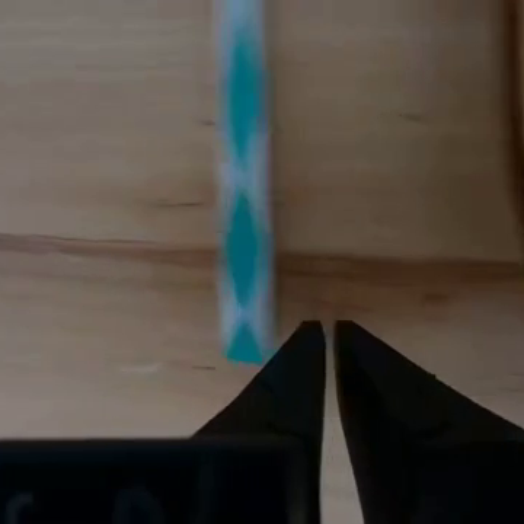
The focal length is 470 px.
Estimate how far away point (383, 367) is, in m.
0.081
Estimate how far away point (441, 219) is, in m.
0.104
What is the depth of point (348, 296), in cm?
11.2
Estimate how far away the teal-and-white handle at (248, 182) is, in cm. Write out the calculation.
Actual size ≈ 1.1 cm
Opposite edges: (219, 183), (267, 182)
Size in the image = sqrt((267 - 219)^2 + (183 - 182)^2) = 48 px
Distance from the camera = focal length * actual size / size in the image = 470 * 1.1 / 48 = 10.8 cm
